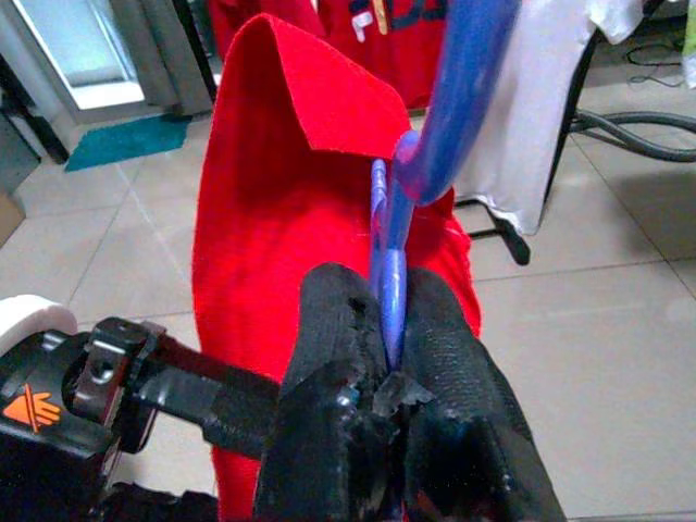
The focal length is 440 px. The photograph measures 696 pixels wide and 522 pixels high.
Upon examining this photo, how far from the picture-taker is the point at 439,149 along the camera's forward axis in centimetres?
5.8

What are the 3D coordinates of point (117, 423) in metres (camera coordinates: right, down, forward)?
(-0.079, 0.056, 0.147)

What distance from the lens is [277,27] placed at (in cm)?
11.6

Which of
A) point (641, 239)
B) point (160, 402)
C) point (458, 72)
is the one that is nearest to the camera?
point (458, 72)

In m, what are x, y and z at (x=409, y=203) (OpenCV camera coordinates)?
(0.010, -0.010, 0.077)

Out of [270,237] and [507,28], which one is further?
[270,237]

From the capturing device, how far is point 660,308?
0.982m

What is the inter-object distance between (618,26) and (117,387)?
0.987 metres

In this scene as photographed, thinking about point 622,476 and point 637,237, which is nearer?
point 622,476

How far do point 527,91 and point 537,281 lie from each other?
1.457 ft

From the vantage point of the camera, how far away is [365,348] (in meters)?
0.066

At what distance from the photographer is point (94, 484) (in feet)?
0.439

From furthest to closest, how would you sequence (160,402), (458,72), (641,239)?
(641,239) → (160,402) → (458,72)

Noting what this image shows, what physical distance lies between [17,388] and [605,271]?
1.176 meters

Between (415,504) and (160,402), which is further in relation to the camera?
(160,402)

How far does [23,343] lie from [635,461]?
1.002 m

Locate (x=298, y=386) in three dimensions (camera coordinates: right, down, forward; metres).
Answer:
(-0.007, 0.018, 0.061)

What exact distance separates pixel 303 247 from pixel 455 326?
0.105m

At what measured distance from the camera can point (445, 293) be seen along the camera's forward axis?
0.270ft

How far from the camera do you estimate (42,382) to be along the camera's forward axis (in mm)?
134

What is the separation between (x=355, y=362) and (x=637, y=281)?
1.186 meters

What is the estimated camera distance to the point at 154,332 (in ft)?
0.496

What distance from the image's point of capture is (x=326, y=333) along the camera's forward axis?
67 mm
